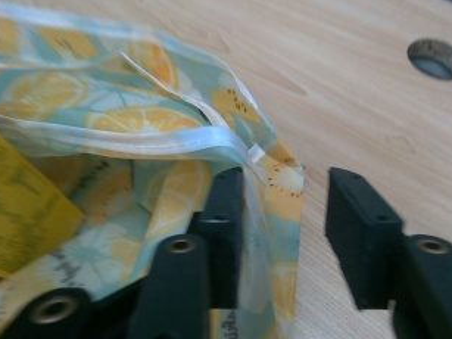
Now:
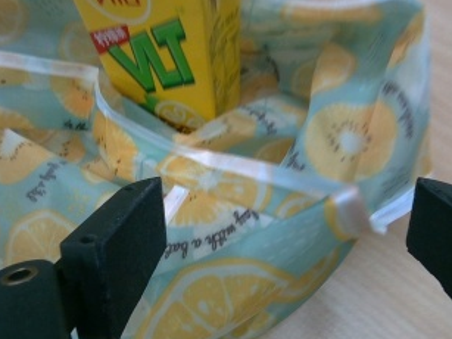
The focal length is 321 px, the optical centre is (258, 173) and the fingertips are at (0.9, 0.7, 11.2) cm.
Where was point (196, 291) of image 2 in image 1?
out of view
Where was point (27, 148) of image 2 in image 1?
out of view
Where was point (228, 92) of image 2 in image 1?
[39, 229]
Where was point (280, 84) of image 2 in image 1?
[134, 193]
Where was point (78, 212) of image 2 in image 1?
out of view
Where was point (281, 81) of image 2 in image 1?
[135, 190]
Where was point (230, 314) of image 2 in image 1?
out of view
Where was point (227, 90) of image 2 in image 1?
[35, 228]
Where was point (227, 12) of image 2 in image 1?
out of view
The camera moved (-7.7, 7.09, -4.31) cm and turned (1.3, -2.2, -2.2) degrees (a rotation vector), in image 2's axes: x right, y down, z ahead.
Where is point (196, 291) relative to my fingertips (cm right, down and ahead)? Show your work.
Match in image 1: out of view, so can't triangulate
Depth: about 12.6 cm
Right of the camera = (x - centre x) * depth / focal length = (196 - 258) * 12.6 / 321 = -2.4 cm
Down from the camera = (y - centre y) * depth / focal length = (291 - 173) * 12.6 / 321 = 4.6 cm
Offset = (right, down, depth) - fingertips = (-2.4, 4.6, 12.6) - (0.9, 0.7, 11.2) = (-3.3, 3.9, 1.4) cm
Between the fingers? no
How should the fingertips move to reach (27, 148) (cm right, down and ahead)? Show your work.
Match in image 1: out of view, so can't triangulate
Depth: about 16.0 cm
Right of the camera: about -11.7 cm
Down from the camera: about -1.3 cm
Offset = (right, down, depth) - fingertips = (-11.7, -1.3, 16.0) - (0.9, 0.7, 11.2) = (-12.6, -2.0, 4.8) cm
Between the fingers? no
